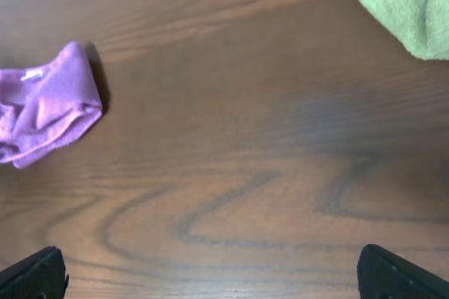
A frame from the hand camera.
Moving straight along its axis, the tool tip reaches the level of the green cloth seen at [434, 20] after 18.3 cm.
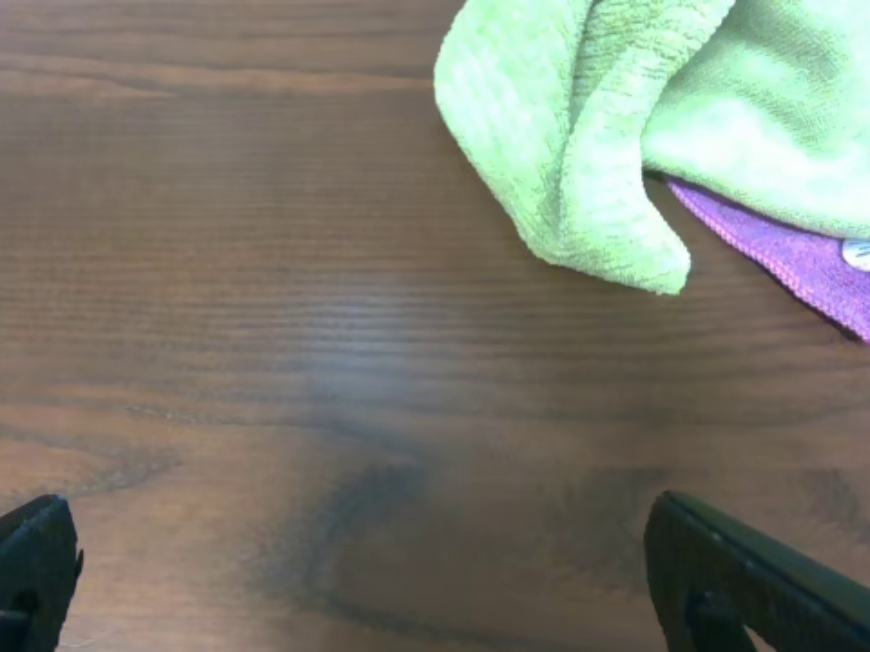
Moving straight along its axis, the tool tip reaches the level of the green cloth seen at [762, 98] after 16.8 cm.
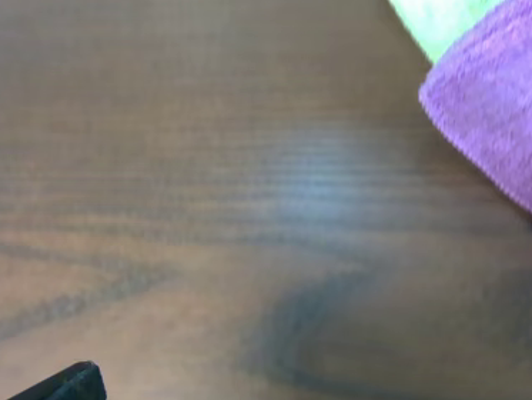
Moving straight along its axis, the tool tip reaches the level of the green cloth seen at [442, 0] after 16.6 cm.
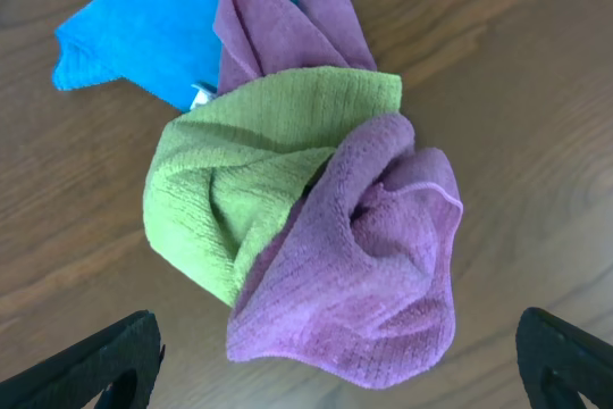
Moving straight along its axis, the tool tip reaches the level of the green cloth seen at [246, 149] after 17.0 cm.
